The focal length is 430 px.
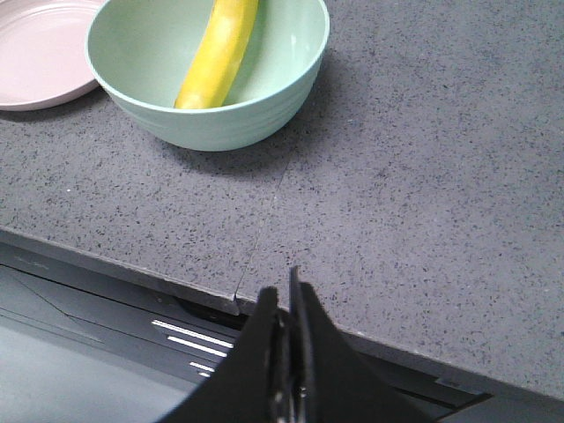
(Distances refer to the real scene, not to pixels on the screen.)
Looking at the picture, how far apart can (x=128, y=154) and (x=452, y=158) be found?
297 millimetres

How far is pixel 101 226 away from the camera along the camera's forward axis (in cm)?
36.4

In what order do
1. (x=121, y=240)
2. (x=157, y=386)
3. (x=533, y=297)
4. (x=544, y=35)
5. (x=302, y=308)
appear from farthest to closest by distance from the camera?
(x=157, y=386)
(x=544, y=35)
(x=121, y=240)
(x=533, y=297)
(x=302, y=308)

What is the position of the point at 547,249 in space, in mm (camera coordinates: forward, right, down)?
(341, 209, 38)

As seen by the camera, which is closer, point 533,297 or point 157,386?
point 533,297

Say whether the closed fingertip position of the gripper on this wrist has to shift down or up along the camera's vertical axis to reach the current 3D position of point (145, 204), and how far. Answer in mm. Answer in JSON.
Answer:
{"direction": "up", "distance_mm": 30}

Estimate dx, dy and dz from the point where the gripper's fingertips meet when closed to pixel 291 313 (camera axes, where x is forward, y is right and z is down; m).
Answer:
(-0.016, 0.000, -0.006)

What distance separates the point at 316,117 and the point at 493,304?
8.78 inches

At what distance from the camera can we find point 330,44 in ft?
1.583

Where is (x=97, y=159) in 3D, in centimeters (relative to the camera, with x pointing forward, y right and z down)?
(40.4, -16.8, -3.9)

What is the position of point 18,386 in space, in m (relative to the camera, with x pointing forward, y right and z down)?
(1.081, -0.646, 0.458)

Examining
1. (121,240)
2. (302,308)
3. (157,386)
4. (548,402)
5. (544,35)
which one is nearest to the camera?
(302,308)

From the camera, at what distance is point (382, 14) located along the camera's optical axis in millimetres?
508

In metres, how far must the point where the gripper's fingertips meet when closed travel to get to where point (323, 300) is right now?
0.214

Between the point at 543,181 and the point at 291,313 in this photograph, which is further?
the point at 543,181

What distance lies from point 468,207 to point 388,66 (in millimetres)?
181

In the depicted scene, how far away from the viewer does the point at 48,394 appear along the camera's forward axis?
106.8cm

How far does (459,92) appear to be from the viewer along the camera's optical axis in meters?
0.435

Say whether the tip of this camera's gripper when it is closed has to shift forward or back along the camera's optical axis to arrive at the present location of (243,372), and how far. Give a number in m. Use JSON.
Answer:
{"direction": "back", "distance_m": 0.042}

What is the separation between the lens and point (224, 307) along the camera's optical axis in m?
0.348

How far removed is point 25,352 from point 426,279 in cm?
115.0

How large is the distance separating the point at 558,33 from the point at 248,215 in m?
0.404

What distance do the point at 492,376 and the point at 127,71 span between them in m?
0.370

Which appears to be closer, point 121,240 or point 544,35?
point 121,240

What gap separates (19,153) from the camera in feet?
1.344

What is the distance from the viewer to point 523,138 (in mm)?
401

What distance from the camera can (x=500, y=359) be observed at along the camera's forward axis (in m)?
0.298
